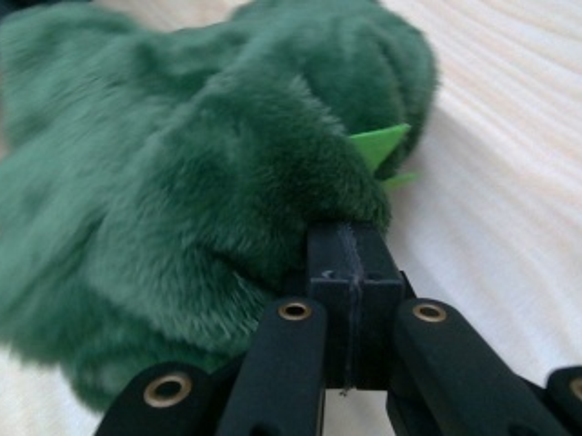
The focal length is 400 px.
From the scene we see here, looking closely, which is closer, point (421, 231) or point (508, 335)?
point (508, 335)

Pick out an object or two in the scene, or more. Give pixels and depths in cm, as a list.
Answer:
- bright green tag (379, 142): 11.2 cm

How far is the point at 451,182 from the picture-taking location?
156 millimetres

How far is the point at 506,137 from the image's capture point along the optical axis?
0.162 meters

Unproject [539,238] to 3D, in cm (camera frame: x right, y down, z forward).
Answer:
(8.8, 0.7, 13.8)

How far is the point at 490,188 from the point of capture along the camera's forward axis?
151mm

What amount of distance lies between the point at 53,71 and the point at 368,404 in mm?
131

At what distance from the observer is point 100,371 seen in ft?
0.287

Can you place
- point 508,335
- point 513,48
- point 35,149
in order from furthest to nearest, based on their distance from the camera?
point 513,48 > point 508,335 > point 35,149

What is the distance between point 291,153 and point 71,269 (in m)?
0.055

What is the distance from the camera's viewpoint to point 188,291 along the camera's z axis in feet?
0.281

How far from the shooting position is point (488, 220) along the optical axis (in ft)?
0.475

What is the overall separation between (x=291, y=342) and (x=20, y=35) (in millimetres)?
126

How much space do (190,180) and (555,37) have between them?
0.645 ft

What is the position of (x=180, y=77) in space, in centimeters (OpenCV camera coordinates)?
(-3.0, -3.9, 10.9)

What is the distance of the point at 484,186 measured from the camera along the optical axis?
5.99 inches

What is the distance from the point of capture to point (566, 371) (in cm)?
5.7

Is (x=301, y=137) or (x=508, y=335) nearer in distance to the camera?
(x=301, y=137)
